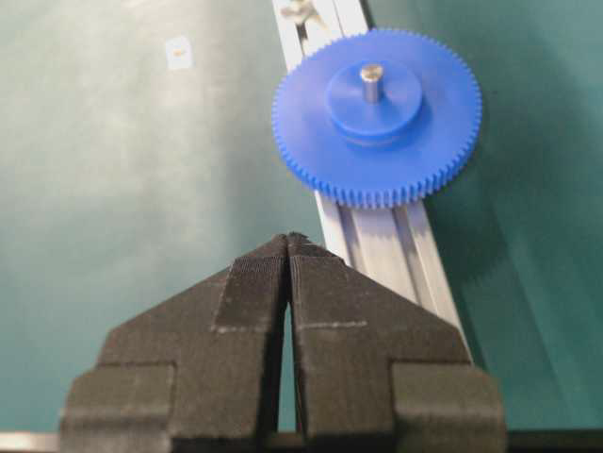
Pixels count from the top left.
What's the distance to point (593, 345) from the camera position?
Answer: Approximately 32.0 cm
What's the distance to the thin grey metal shaft at (369, 82) from the camera position?
Answer: Approximately 32.1 cm
What's the distance to point (349, 384) from the camera position?
Answer: Approximately 8.1 cm
